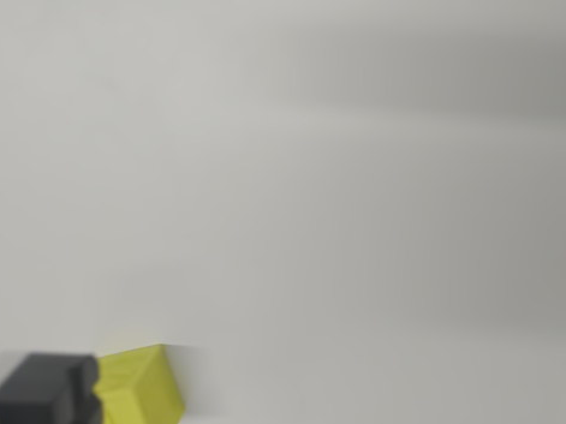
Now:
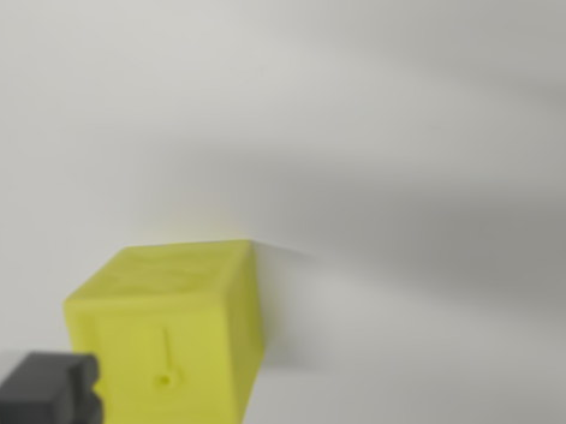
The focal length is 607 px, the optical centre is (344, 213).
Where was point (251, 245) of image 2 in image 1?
[163, 347]
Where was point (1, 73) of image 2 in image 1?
[3, 275]
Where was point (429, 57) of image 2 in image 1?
[238, 227]
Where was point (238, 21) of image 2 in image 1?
[127, 226]
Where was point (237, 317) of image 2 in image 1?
[151, 396]
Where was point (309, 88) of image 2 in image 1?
[175, 254]
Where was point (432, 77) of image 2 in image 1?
[243, 237]
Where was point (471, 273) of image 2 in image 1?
[296, 342]
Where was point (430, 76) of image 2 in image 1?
[242, 237]
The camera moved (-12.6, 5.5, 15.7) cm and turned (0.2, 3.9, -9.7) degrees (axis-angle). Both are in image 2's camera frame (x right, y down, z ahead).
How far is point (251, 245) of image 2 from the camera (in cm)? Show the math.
Same point in image 1: (163, 347)
Lens distortion: small
Without the rotation = (163, 347) rotated by (-0.2, -3.9, 9.7) degrees = (96, 316)
Shift in x = 96 - 251 = -155 px
Pixels from centre = 96 - 344 = -248 px
Depth = (focal length * move right - pixels from centre * move ahead) / shift = (607 * (-12.6) - (-248) * 15.7) / (-155) = (-7648.2 - (-3893.6)) / (-155) = -3754.6 / (-155) = 24.2 cm
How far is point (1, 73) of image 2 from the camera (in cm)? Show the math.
Same point in image 1: (3, 275)
Lens distortion: small
Without the rotation = (3, 275) rotated by (-0.2, -3.9, 9.7) degrees = (-60, 215)
Shift in y = 215 - 73 = 142 px
Pixels from centre = 215 - 213 = 2 px
Depth = (focal length * move down - pixels from centre * move ahead) / shift = (607 * 5.5 - 2 * 15.7) / 142 = (3338.5 - 31.4) / 142 = 3307.1 / 142 = 23.3 cm
